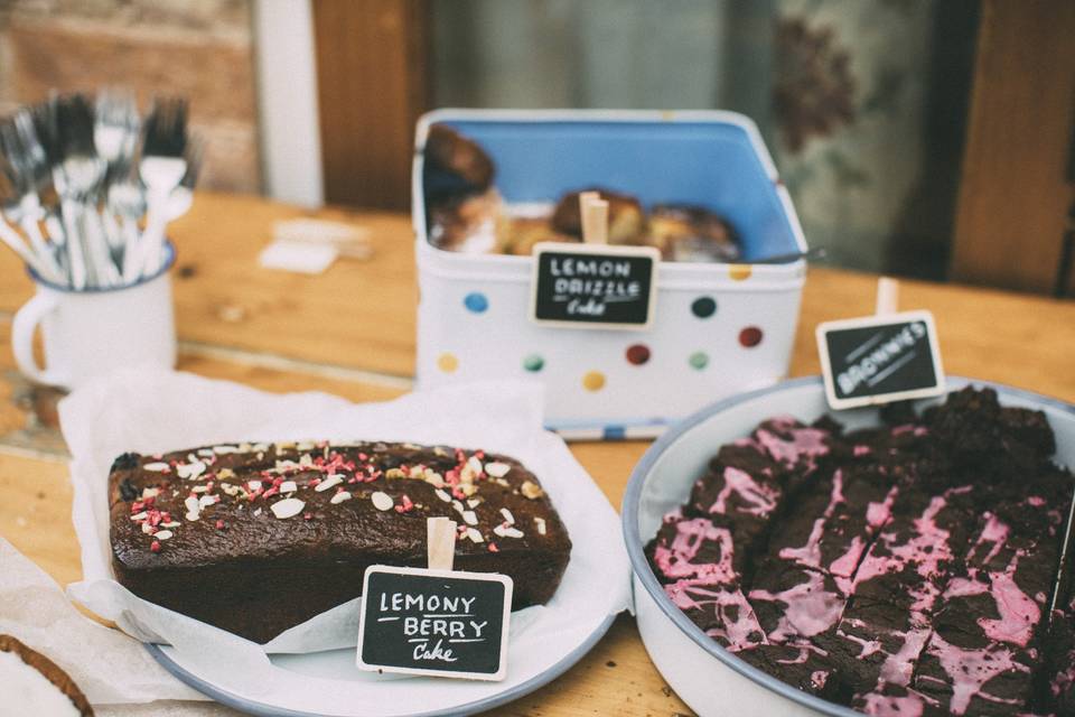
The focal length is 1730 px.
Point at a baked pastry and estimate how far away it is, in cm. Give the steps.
Pixel: (317, 525)
Edges: (112, 536), (559, 519)
Size in pixels = sqrt((559 - 112)^2 + (536 - 519)^2) = 447 px
Real size ≈ 23.2 cm
Depth = focal length * real size / size in pixels = 1730 * 23.2 / 447 = 89.8 cm
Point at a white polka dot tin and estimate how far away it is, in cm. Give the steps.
Pixel: (692, 298)
Edges: (420, 281), (803, 261)
Size in pixels = sqrt((803 - 420)^2 + (281 - 261)^2) = 384 px
Real size ≈ 23.1 cm
Depth = focal length * real size / size in pixels = 1730 * 23.1 / 384 = 104.1 cm
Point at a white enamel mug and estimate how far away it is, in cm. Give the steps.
Pixel: (96, 328)
Edges: (12, 347), (173, 312)
Size in pixels = sqrt((173 - 12)^2 + (347 - 312)^2) = 165 px
Real size ≈ 10.1 cm
Depth = focal length * real size / size in pixels = 1730 * 10.1 / 165 = 105.9 cm
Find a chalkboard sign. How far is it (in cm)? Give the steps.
Pixel: (435, 622)
Edges: (360, 617), (506, 627)
Size in pixels = sqrt((506 - 360)^2 + (627 - 617)^2) = 146 px
Real size ≈ 7.4 cm
Depth = focal length * real size / size in pixels = 1730 * 7.4 / 146 = 87.7 cm
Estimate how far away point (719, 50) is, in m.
1.404
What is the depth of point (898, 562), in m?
0.920
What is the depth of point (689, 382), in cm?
104.6
